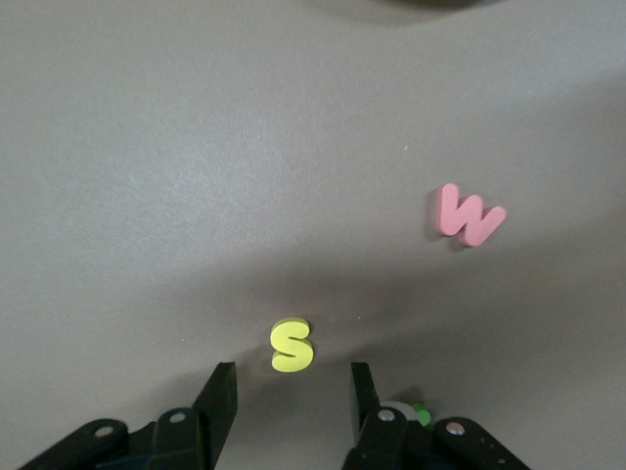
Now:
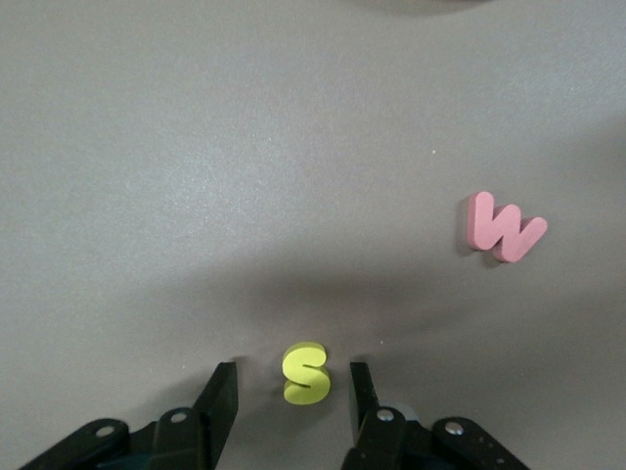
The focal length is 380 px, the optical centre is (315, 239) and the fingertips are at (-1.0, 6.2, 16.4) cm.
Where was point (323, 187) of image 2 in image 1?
[306, 179]
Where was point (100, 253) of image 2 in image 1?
[106, 238]
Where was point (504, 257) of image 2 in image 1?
[467, 242]
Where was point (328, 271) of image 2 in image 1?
[311, 255]
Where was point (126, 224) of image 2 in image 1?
[130, 213]
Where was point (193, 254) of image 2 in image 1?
[190, 239]
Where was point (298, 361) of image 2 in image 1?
[284, 334]
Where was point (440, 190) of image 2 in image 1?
[411, 182]
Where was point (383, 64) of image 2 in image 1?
[361, 69]
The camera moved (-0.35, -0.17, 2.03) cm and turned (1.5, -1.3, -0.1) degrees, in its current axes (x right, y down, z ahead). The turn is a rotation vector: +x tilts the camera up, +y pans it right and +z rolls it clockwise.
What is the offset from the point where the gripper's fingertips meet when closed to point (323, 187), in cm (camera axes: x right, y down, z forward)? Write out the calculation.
Same point in image 1: (306, 179)
Lens distortion: small
Corrected for the turn = (306, 179) rotated by (-1.5, 1.3, 0.1) degrees = (315, 189)
Disparity in x = 315 − 323 = -8 px, too small to triangulate
Depth ≈ 16.4 cm
Right of the camera = (x − centre x) × depth / focal length = (323 − 315) × 16.4 / 380 = 0.3 cm
Down from the camera = (y − centre y) × depth / focal length = (187 − 239) × 16.4 / 380 = -2.2 cm
Offset = (right, down, depth) − fingertips = (0.3, -2.2, 16.4) − (-1.0, 6.2, 16.4) = (1.3, -8.4, 0.0) cm
If I closed now, would that point be between the fingertips? no
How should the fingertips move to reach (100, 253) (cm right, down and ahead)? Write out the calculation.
Same point in image 1: (106, 238)
Lens distortion: small
Corrected for the turn = (106, 238) rotated by (-1.5, 1.3, 0.1) degrees = (117, 248)
Disparity in x = 117 − 100 = 17 px
Pixels from centre = 117 − 315 = -198 px
Depth = (focal length × move right − pixels from centre × move ahead) / disparity = (380 × (-0.35) − (-198) × 2.03) / 17 = (-133 − (-401.94)) / 17 = 268.94 / 17 = 15.8 cm
Right of the camera ≈ -9.1 cm
Down from the camera ≈ 0.6 cm
Offset = (right, down, depth) − fingertips = (-9.1, 0.6, 15.8) − (-1.0, 6.2, 16.4) = (-8.1, -5.6, -0.6) cm
If I closed now, would that point be between the fingertips? no
